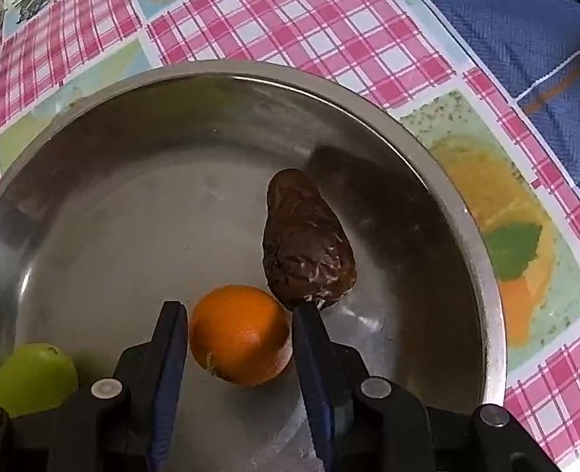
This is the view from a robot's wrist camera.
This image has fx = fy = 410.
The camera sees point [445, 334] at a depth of 12.6 centimeters.
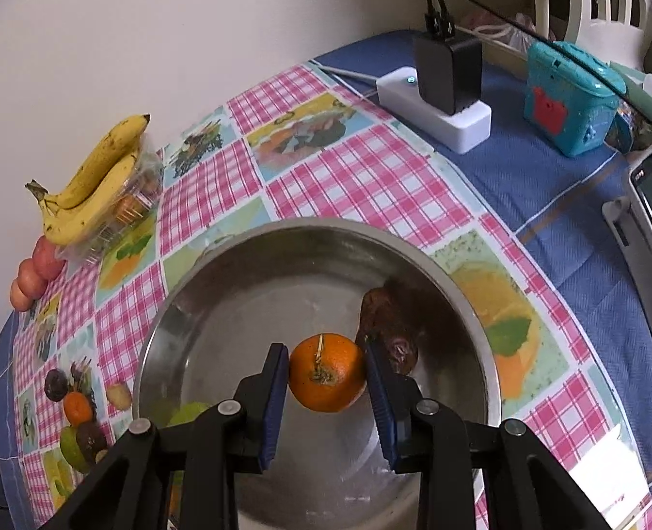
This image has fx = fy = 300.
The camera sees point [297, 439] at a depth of 16.0 centimeters.
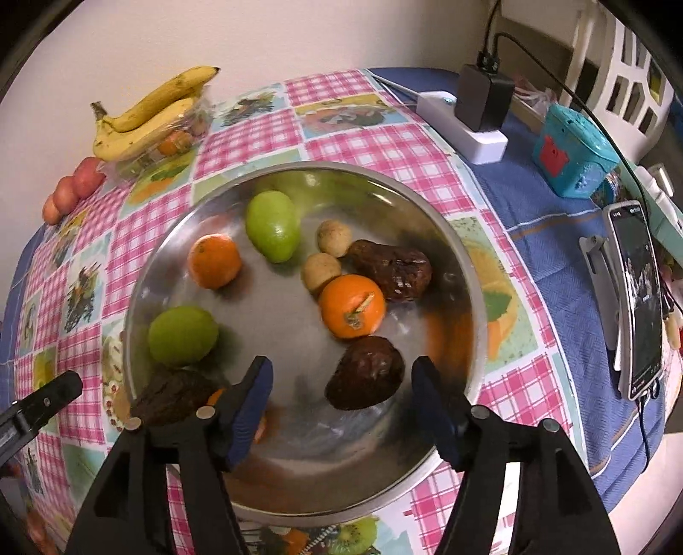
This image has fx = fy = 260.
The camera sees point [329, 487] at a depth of 11.0 centimeters.
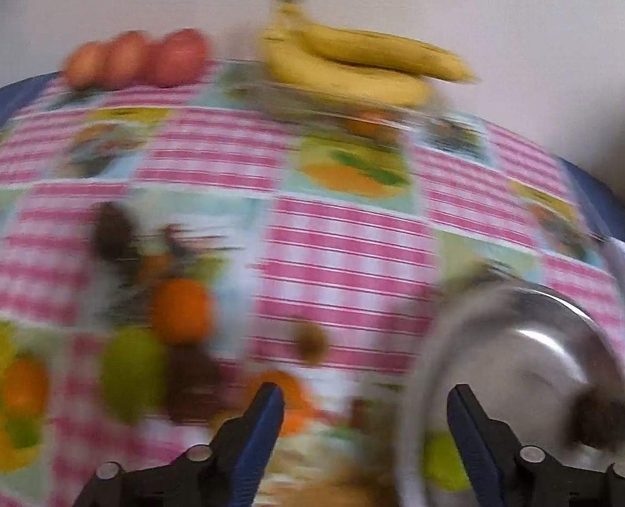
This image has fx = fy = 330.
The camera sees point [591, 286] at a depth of 25.0 centimeters.
